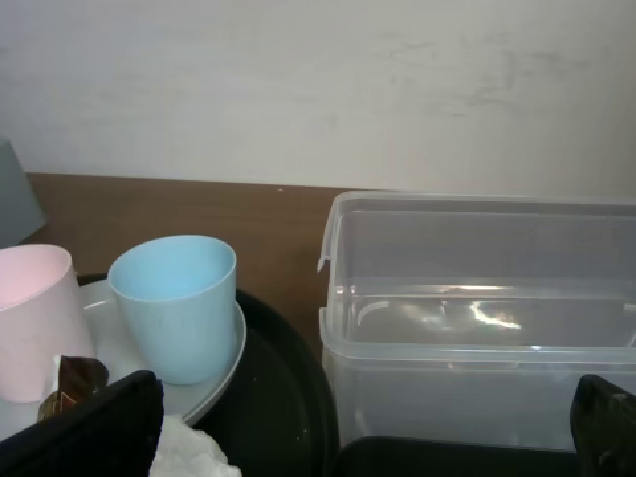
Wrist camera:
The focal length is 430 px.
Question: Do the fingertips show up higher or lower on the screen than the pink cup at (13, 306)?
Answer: The fingertips are lower in the image.

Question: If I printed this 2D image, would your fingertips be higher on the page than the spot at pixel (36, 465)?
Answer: Yes.

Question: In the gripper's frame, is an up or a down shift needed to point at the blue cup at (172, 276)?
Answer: Move the gripper down.

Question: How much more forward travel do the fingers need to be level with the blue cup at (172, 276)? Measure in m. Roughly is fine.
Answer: 0.19 meters along the approach axis.

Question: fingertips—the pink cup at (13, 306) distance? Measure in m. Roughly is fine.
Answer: 0.24 meters.

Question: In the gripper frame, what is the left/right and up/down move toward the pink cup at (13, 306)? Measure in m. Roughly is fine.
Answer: Move 0.19 meters to the left and 0.06 meters down.

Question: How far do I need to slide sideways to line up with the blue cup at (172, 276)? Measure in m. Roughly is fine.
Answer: 0.13 meters to the left, approximately.

